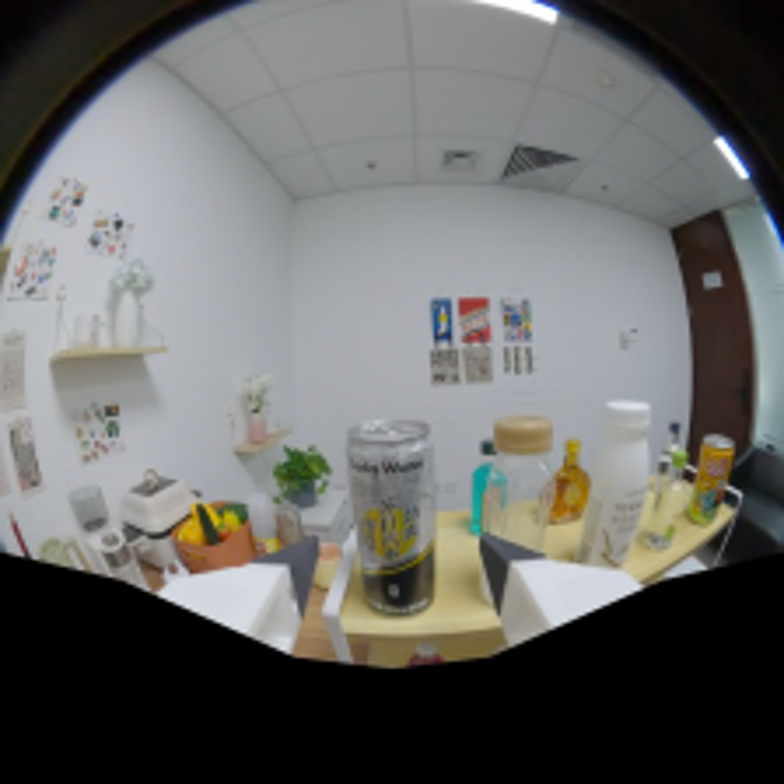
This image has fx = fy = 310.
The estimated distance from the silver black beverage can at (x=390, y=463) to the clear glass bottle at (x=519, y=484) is eight centimetres.
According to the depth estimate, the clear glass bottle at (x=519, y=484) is seventeen centimetres from the camera.
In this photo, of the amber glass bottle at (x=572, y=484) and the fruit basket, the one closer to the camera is the amber glass bottle.
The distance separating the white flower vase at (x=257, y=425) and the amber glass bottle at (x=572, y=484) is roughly one hundred thirty-three centimetres.
